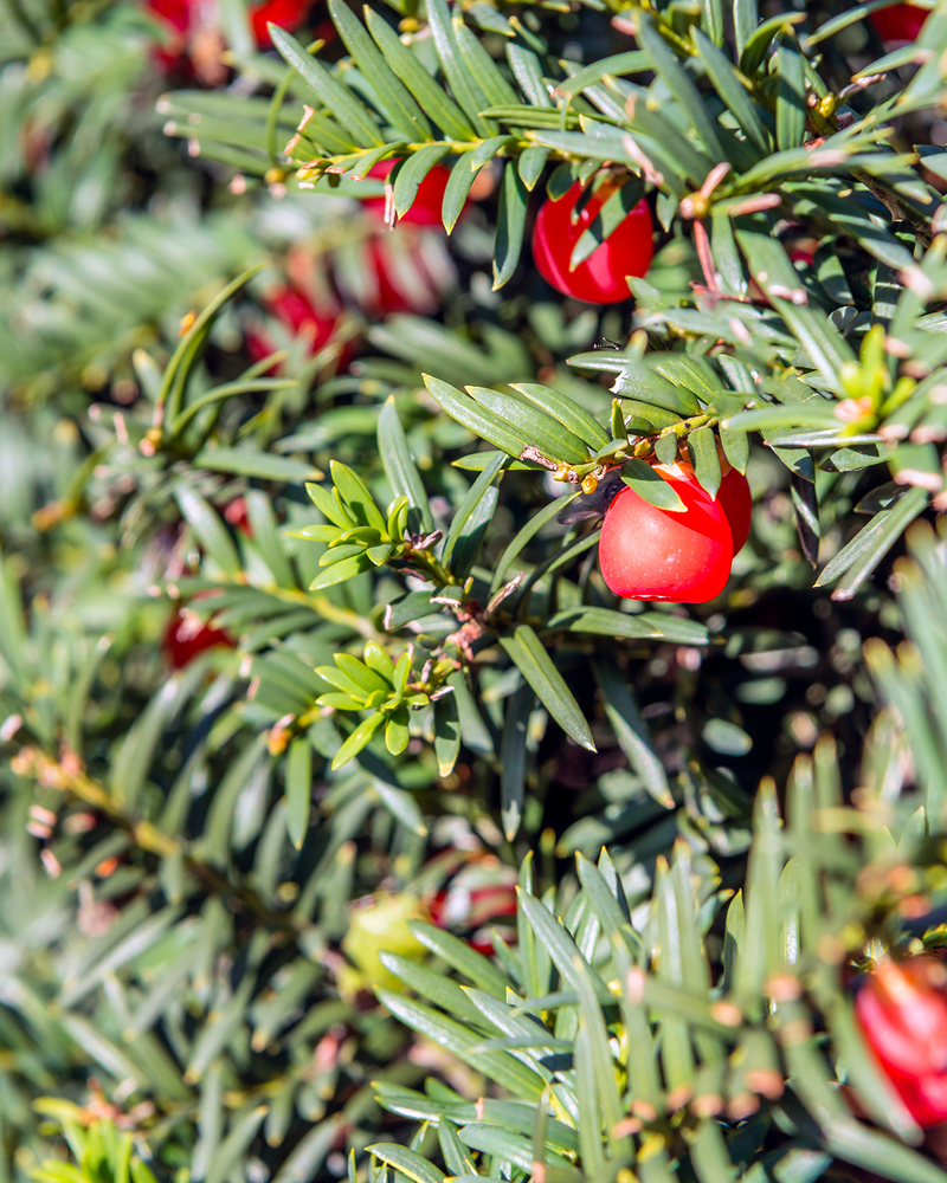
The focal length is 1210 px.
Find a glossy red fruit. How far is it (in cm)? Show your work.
Location: (667, 544)
Edges: (599, 554), (732, 535)
Size in the image = √((732 − 599)² + (554 − 535)²) = 134 px
True size ≈ 1.0 cm
Depth = focal length × true size / size in the image = 1210 × 1.0 / 134 = 9.0 cm
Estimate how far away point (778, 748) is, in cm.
12.0
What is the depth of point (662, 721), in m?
0.118
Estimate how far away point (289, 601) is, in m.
0.117
